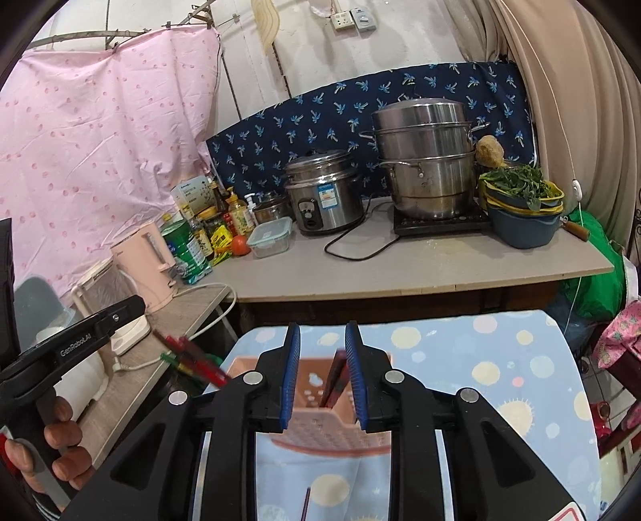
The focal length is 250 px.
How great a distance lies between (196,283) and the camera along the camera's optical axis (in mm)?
779

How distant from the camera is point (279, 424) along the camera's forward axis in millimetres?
64

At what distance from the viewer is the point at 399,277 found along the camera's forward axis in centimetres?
52.4

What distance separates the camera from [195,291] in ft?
2.201

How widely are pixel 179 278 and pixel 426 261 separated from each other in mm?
782

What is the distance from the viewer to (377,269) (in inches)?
22.48

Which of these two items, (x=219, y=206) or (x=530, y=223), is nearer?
(x=530, y=223)

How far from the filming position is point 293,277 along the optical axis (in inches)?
25.23

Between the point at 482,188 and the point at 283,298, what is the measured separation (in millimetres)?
622

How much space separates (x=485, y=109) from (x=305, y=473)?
1.139 m

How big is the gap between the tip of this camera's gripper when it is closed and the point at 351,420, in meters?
0.148

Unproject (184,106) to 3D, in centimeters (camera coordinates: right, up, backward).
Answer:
(-62.1, 73.4, -81.0)

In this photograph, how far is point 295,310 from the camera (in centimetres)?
71.4

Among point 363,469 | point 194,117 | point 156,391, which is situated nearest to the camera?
point 363,469

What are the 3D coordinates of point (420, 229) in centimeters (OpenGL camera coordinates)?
(26.2, 10.7, -62.1)

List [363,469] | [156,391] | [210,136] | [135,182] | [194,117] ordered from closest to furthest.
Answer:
[363,469]
[156,391]
[135,182]
[194,117]
[210,136]

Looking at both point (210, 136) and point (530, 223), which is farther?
point (210, 136)

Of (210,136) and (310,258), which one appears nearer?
(310,258)

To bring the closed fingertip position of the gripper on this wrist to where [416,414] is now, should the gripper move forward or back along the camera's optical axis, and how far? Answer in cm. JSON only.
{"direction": "back", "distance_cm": 7.1}

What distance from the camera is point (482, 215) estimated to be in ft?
1.887

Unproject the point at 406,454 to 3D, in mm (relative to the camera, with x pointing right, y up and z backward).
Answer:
(21, -45, -46)

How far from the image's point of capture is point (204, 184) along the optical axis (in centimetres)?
106.5

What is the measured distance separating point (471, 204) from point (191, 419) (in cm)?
76.7

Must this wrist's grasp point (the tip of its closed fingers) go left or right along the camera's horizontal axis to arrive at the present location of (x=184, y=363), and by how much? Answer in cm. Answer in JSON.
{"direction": "left", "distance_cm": 14.1}

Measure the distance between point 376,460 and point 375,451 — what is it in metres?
0.014

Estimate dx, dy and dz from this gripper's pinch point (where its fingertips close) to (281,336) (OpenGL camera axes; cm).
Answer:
(-9.0, -10.9, -39.0)

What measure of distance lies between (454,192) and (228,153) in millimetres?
1006
